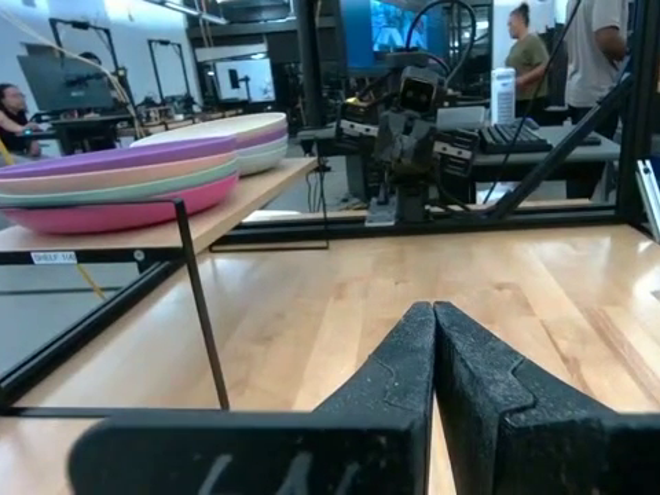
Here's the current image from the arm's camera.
Gripper needs to face the purple plate located at (172, 151). What's the shift across and up/down, in centimetres? A rough figure will do.
Answer: 18cm to the left; 1cm up
Would the gripper still be short of the purple plate located at (172, 151) after advancing 20cm in the direction it points?
Answer: yep
Determine how far the end effector tips are from the mint green plate located at (157, 187). Use centimetres. A rough figure will do.
Answer: 31cm
what sideways move puts the gripper in line with the peach plate located at (77, 183), in centimetres? A rough figure will do.
Answer: 23cm to the left
How far forward until the jaws are level with the peach plate located at (77, 183), in centimetres? A rough figure will do.
Answer: 21cm
